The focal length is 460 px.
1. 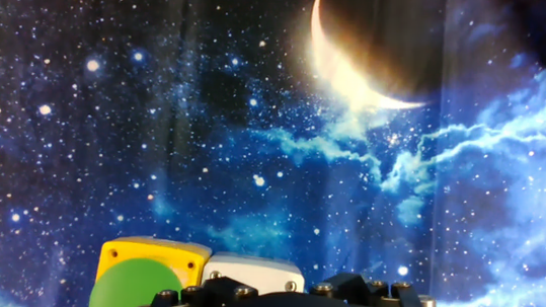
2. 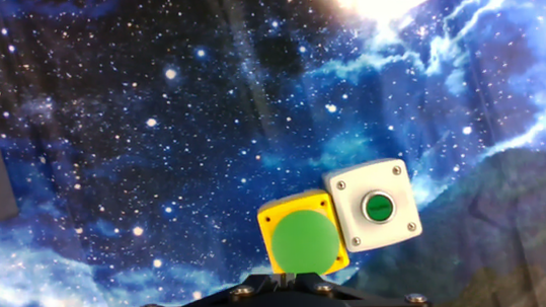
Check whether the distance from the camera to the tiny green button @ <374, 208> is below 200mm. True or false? False.
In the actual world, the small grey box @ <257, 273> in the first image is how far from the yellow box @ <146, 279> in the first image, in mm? Approx. 74mm.
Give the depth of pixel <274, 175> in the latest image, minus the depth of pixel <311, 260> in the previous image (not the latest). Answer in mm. 90mm.
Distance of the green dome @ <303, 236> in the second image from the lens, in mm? Approx. 393mm.
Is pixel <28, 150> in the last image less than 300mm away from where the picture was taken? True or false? False.
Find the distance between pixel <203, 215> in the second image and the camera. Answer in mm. Approx. 478mm.
